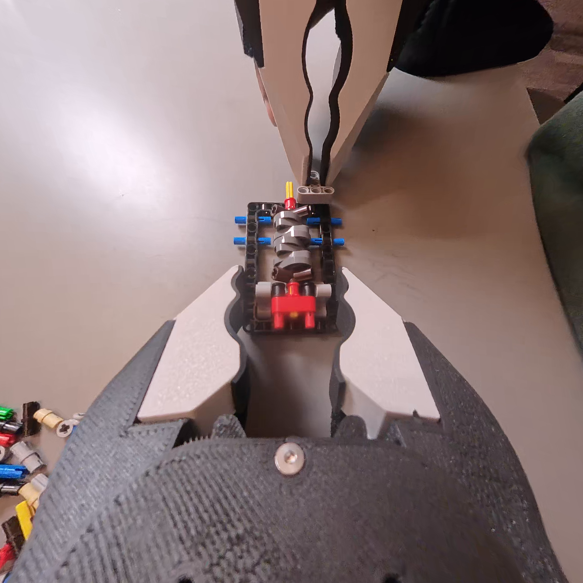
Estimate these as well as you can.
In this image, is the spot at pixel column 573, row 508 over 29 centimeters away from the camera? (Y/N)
N.

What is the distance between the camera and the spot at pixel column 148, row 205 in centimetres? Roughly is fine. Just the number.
17

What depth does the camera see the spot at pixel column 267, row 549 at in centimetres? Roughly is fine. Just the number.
4

